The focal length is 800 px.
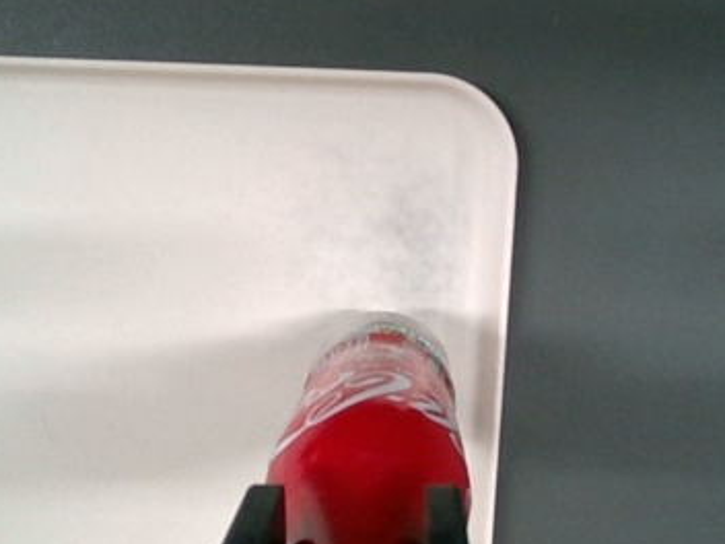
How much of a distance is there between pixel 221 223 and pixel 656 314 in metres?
0.180

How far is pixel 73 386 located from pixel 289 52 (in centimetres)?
16.4

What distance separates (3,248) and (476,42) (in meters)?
0.207

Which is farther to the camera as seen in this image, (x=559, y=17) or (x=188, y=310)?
(x=188, y=310)

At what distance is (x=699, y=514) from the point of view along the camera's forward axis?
335mm

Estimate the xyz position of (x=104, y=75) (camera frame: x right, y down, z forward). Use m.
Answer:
(-0.101, -0.077, 0.311)

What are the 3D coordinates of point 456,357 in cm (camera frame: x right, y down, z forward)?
(3.9, 3.5, 32.6)

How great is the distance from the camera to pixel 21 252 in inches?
12.83

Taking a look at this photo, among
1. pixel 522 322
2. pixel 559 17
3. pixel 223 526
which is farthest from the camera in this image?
pixel 223 526

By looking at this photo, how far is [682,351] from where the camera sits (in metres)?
0.322

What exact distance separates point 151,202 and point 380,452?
18.5 cm

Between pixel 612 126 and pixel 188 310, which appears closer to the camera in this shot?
pixel 612 126

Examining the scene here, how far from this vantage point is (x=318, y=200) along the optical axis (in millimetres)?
317

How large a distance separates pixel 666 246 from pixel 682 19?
0.088m

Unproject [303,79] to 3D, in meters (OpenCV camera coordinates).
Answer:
(-0.023, -0.075, 0.308)

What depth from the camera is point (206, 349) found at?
33.0 cm

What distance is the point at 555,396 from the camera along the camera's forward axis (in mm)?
328

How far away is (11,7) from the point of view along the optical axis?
1.011ft

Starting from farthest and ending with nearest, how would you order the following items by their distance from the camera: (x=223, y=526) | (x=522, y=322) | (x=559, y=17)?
(x=223, y=526) > (x=522, y=322) > (x=559, y=17)

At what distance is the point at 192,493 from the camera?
34.2 centimetres

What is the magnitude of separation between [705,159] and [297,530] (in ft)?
0.768

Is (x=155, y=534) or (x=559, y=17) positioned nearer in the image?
(x=559, y=17)

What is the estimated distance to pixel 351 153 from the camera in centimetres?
31.3
